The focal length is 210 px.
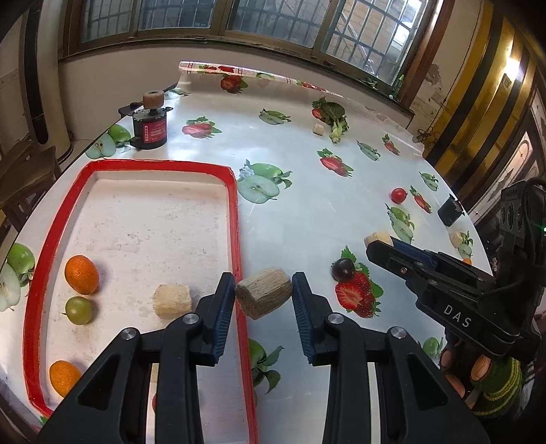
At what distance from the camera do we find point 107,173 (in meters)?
0.216

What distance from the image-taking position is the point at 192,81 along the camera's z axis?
0.460 metres

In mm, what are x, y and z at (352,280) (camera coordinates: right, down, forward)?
(96, 70, 237)

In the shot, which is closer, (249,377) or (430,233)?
(249,377)

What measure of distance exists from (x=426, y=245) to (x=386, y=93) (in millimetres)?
1278

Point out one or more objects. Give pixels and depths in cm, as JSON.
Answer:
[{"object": "red tray", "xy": [235, 218], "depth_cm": 21.0}]

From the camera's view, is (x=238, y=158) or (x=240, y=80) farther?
(x=240, y=80)

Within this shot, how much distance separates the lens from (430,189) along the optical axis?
1.710 feet

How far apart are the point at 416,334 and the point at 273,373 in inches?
7.96

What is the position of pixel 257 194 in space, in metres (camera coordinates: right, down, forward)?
(-0.020, -0.036, 0.283)

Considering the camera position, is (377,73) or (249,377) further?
(377,73)

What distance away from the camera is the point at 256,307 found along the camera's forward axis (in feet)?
0.350

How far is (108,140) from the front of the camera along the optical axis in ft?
0.818

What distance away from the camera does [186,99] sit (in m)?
0.424

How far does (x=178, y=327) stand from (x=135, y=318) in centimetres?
11.8

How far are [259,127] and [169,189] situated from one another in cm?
25.1

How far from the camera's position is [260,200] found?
0.909ft

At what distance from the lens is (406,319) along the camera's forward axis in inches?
8.65
